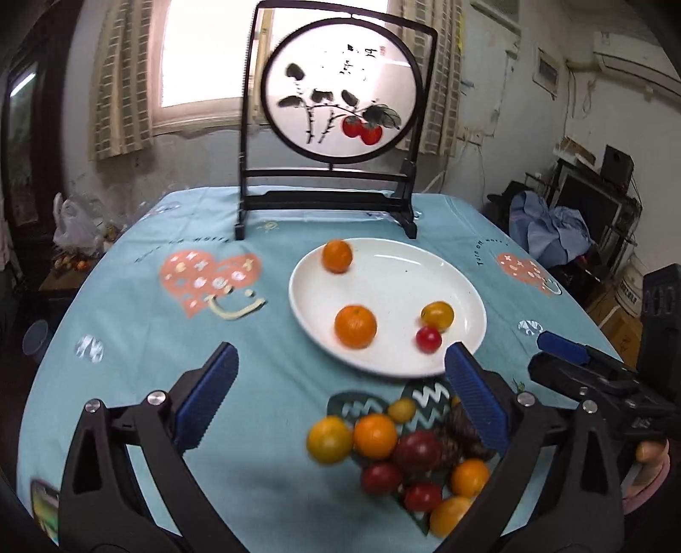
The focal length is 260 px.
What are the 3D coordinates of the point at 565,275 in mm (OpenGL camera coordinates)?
(906, -21, -766)

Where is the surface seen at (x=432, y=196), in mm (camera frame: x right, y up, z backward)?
(277, 221, -733)

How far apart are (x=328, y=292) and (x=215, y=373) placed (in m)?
0.260

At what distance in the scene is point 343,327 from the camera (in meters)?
0.261

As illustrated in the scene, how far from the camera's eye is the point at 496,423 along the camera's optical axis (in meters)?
0.063

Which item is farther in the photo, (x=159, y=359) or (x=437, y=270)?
(x=437, y=270)

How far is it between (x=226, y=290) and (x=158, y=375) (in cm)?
14.7

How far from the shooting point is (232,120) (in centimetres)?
87.6

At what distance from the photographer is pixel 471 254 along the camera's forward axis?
478 mm

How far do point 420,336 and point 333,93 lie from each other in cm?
42.7

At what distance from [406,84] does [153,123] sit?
1075 millimetres

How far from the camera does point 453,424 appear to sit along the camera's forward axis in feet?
0.592

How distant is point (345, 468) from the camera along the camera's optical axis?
0.563ft

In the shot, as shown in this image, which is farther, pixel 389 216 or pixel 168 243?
pixel 389 216

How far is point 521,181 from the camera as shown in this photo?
1.230m

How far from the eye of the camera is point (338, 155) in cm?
47.0

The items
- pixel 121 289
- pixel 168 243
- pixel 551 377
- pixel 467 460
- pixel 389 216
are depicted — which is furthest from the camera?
pixel 389 216
